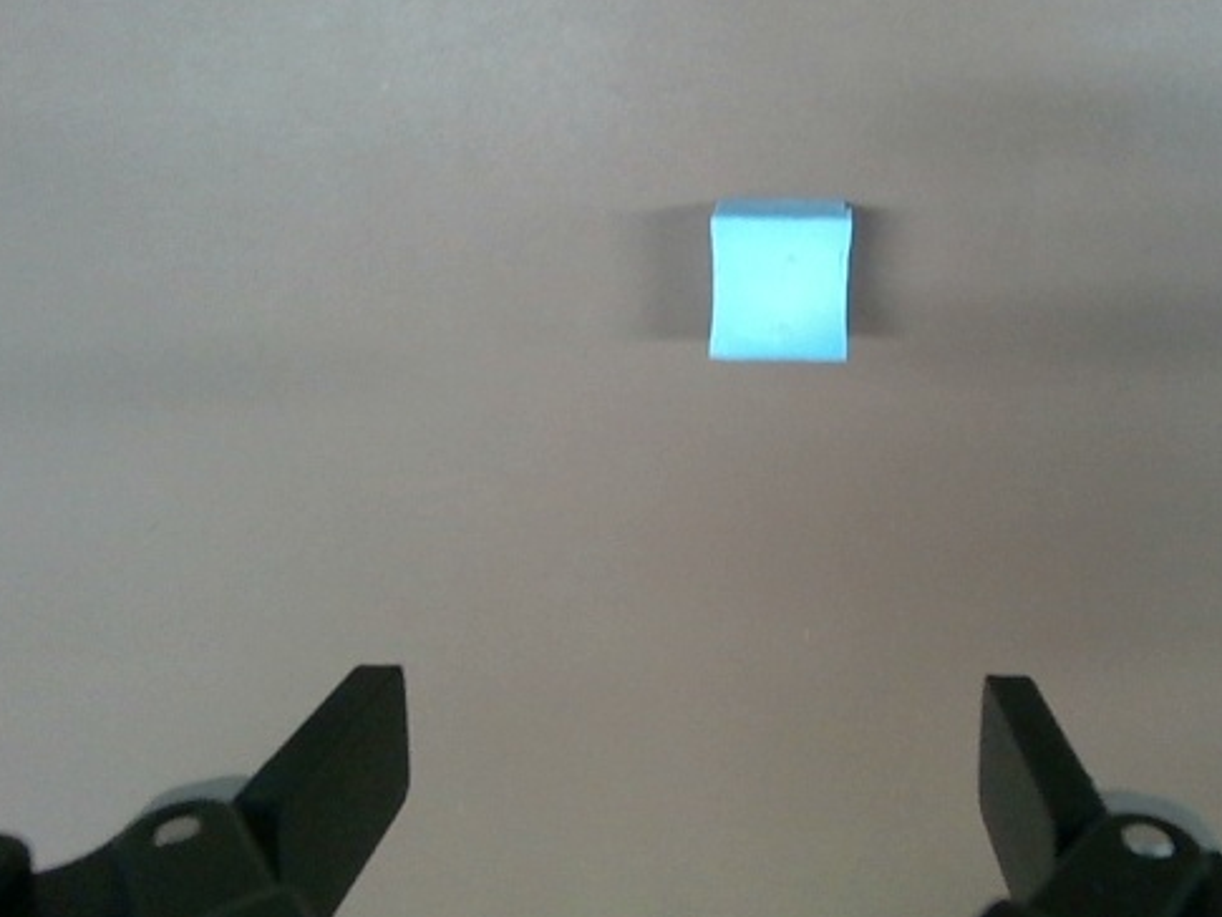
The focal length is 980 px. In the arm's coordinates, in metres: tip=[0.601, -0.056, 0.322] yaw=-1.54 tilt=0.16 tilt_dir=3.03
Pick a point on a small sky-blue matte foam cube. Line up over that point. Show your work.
Small sky-blue matte foam cube: pixel (779, 248)
Where the gripper would land: (745, 353)
Error right in the picture ~ 0.015 m
Error up in the picture ~ 0.046 m
Picture right, in the arm's axes = (cos(yaw), sin(yaw)) = (cos(-1.54), sin(-1.54)) = (0.031, -1.000)
Picture up, in the arm's axes = (-sin(yaw), cos(yaw)) = (1.000, 0.031)
Move = error right * picture right + error up * picture up = 0.015 * (0.031, -1.000) + 0.046 * (1.000, 0.031) = (0.046, -0.014) m
New position = tip + move = (0.601, -0.056) + (0.046, -0.014) = (0.647, -0.070) m
Length of the move = sqrt(0.046**2 + (-0.014)**2) = 0.048 m
Lined up already (within 0.02 m)? 0.048 >= 0.02, so no
